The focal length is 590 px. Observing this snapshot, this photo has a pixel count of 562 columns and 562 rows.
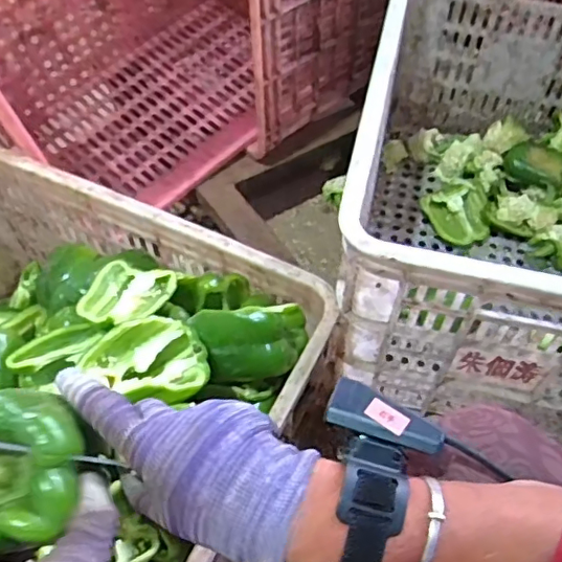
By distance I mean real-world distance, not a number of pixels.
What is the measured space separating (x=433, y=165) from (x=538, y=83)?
0.603ft

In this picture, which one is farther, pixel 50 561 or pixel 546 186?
pixel 546 186

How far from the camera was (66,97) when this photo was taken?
102.9cm

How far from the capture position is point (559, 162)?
0.865 metres

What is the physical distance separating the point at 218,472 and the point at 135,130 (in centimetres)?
78.1

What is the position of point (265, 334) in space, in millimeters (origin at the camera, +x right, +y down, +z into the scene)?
(-12, 49, 522)

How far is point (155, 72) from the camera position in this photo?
3.423 feet

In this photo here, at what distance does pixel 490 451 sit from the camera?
35.1 cm

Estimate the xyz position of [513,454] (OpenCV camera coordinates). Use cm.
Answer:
(14.6, 10.9, 35.1)

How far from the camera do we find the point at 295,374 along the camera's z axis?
536 mm

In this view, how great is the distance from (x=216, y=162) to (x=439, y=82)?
1.159 ft

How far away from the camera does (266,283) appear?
63.1 centimetres

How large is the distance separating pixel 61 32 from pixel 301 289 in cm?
62.8

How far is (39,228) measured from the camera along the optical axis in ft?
2.587

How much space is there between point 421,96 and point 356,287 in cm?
52.0

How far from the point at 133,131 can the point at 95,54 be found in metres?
0.154

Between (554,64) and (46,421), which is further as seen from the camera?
(554,64)

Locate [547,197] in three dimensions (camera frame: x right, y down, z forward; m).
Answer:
(0.376, -0.114, 0.827)

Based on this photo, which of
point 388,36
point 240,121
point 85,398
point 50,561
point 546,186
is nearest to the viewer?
point 50,561

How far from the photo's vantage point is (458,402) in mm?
660

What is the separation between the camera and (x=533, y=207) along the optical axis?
0.810m

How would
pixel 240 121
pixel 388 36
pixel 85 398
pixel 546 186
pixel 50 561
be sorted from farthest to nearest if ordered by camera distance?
pixel 240 121 > pixel 546 186 > pixel 388 36 > pixel 85 398 > pixel 50 561

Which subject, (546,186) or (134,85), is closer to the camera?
(546,186)
